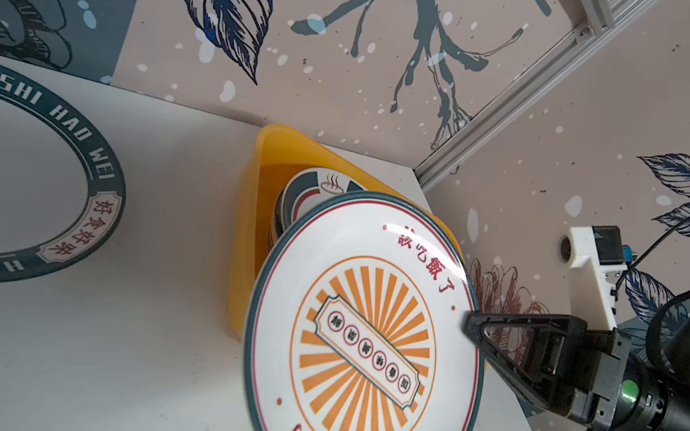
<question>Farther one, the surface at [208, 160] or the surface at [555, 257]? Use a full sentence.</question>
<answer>From the camera's viewpoint, the farther of the surface at [208, 160] and the surface at [555, 257] is the surface at [555, 257].</answer>
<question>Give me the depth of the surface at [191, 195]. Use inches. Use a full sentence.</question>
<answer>The scene depth at the surface at [191, 195] is 17.7 inches.</answer>
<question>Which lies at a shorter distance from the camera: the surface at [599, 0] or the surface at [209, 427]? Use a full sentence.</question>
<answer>Comparing the surface at [599, 0] and the surface at [209, 427], the smaller distance from the camera belongs to the surface at [209, 427].</answer>
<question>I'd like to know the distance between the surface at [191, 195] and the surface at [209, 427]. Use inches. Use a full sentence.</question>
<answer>The distance of the surface at [191, 195] from the surface at [209, 427] is about 8.5 inches.</answer>
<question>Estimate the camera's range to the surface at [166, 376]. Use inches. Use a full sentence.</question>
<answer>The depth of the surface at [166, 376] is 13.2 inches.</answer>
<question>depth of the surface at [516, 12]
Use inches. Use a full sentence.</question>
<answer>The surface at [516, 12] is at a depth of 23.1 inches.</answer>
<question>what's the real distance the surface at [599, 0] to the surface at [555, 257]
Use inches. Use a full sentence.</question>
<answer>The distance of the surface at [599, 0] from the surface at [555, 257] is about 14.9 inches.</answer>
